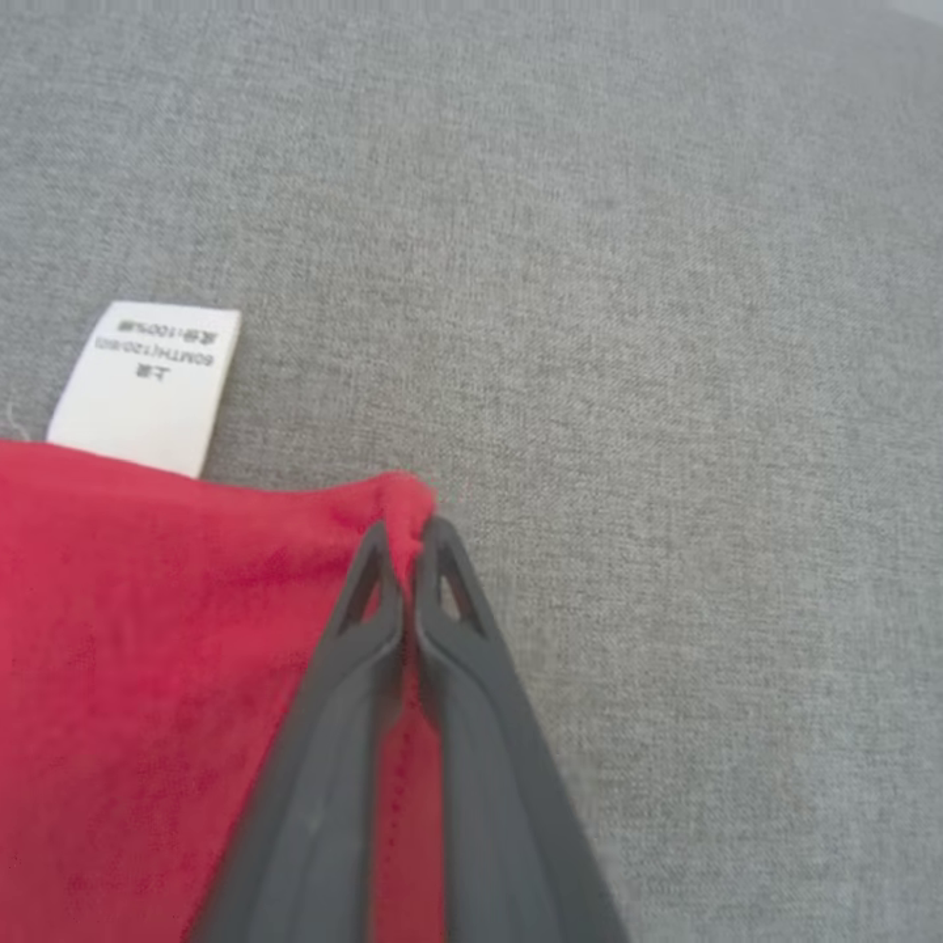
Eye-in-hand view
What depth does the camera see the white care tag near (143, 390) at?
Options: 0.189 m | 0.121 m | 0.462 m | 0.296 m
0.121 m
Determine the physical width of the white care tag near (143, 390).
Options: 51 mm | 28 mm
28 mm
